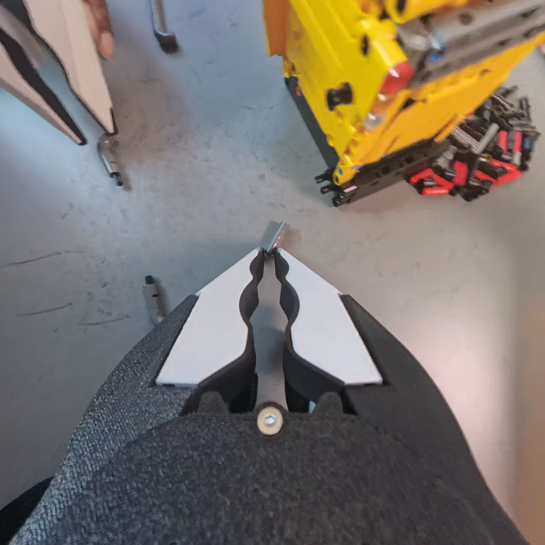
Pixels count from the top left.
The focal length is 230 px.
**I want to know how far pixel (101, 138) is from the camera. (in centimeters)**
approx. 16.5 centimeters

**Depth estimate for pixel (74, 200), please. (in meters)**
approx. 0.164 meters

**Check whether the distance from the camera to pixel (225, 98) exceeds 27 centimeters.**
no

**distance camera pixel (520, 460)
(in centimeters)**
approx. 13.9 centimeters

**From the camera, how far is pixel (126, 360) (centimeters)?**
approx. 6.9 centimeters

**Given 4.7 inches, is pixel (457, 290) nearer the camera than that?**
no

